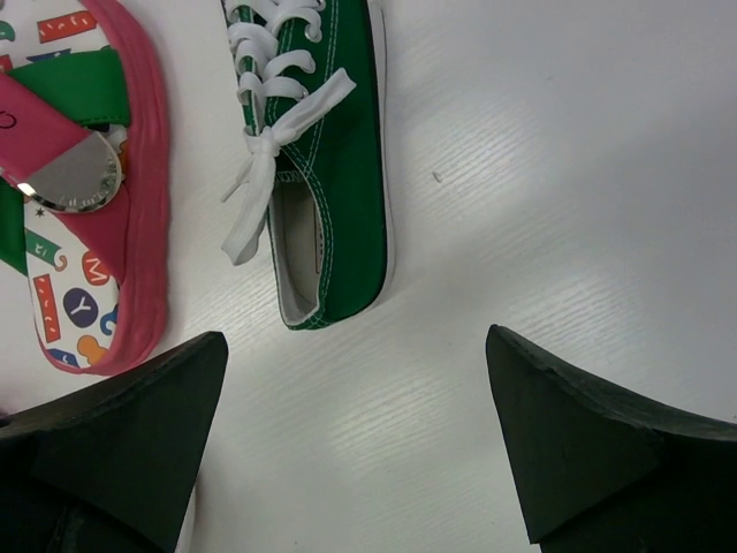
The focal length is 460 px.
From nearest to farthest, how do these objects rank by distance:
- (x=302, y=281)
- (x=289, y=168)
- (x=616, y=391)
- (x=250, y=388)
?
(x=616, y=391)
(x=289, y=168)
(x=302, y=281)
(x=250, y=388)

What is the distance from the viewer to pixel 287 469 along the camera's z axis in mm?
316

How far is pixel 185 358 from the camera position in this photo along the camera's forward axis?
0.385ft

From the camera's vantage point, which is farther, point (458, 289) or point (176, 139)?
point (176, 139)

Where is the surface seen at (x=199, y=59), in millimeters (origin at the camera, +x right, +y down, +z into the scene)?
(-111, -143, 294)

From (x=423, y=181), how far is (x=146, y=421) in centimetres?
21.6

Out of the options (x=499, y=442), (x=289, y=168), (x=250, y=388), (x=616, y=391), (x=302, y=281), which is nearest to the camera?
(x=616, y=391)

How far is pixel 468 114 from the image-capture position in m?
0.268

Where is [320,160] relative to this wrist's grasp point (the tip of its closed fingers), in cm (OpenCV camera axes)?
(-2.1, -8.0, 8.5)

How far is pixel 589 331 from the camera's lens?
26.9 cm

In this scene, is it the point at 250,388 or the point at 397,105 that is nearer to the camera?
the point at 397,105

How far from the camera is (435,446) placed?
0.966 ft

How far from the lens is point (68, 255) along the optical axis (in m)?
0.287

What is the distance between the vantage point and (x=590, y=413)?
0.258 ft

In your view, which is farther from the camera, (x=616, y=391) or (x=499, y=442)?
(x=499, y=442)

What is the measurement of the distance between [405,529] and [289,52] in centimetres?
29.8

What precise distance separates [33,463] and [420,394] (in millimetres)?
246

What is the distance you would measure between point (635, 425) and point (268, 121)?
19.4 centimetres

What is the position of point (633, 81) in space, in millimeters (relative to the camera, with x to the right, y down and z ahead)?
(146, -110, 250)

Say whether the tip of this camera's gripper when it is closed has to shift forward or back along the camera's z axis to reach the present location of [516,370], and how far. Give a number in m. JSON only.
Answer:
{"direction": "back", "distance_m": 0.031}

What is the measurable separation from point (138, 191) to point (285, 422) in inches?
7.02

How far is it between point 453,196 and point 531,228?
0.050m

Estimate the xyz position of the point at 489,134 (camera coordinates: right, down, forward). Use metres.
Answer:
(0.070, -0.085, 0.267)

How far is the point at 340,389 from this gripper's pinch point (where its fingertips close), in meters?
0.163

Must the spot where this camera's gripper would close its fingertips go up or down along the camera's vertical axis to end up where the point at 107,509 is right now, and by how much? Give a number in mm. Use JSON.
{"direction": "down", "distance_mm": 23}

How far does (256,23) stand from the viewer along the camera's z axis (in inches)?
8.97

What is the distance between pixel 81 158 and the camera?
250 mm
